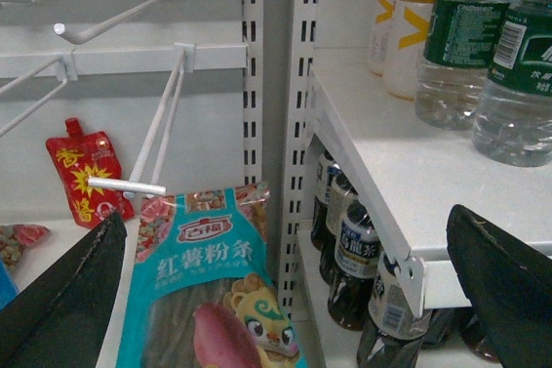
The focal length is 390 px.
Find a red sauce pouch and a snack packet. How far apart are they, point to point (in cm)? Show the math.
Red sauce pouch: pixel (80, 155), depth ~ 56.0 cm
Snack packet: pixel (204, 308), depth ~ 42.1 cm
Difference across the image ~ 25.1 cm
Depth difference = 56.0 - 42.1 = 13.9 cm
Straight-line distance = sqrt(difference across the image**2 + depth difference**2) = sqrt(25.1**2 + 13.9**2) = 28.7 cm
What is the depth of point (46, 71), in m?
0.480
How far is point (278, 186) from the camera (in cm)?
66.5
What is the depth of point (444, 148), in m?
0.340
